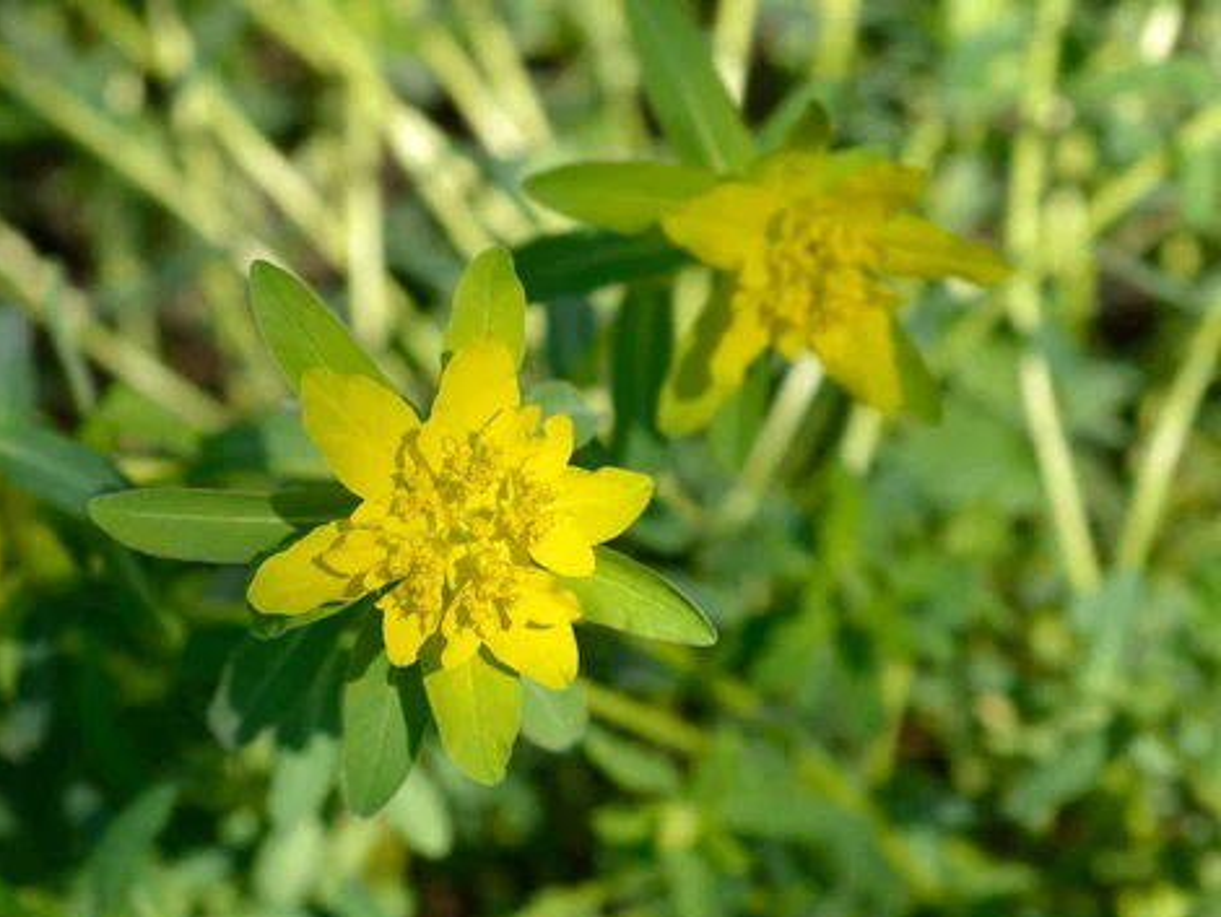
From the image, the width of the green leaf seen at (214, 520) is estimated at 0.7 cm.
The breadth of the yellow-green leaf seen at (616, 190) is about 0.8 cm.
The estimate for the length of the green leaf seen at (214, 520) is 2.7 cm.
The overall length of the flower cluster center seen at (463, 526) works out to 2.3 cm.
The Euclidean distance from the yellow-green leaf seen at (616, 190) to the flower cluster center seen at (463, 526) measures 5.0 cm.
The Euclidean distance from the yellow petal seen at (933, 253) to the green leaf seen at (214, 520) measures 8.5 cm.
